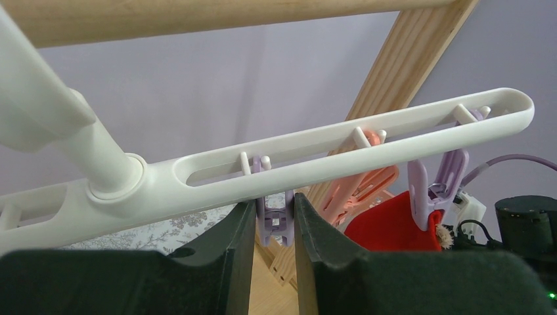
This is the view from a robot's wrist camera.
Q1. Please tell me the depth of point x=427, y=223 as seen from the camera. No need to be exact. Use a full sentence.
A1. The distance from the camera to point x=427, y=223 is 17 centimetres.

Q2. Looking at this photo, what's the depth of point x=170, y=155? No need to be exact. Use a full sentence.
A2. The distance between the lens and point x=170, y=155 is 54 centimetres.

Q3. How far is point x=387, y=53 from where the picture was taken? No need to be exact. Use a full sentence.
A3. Along the camera's viewing axis, point x=387, y=53 is 26 centimetres out.

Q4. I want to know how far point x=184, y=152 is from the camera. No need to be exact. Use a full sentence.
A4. Point x=184, y=152 is at a depth of 56 centimetres.

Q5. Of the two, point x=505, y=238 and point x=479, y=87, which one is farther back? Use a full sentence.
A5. Between point x=479, y=87 and point x=505, y=238, the one that lies farther from the camera is point x=479, y=87.

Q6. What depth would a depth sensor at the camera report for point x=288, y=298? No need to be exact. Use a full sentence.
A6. The image puts point x=288, y=298 at a depth of 57 centimetres.

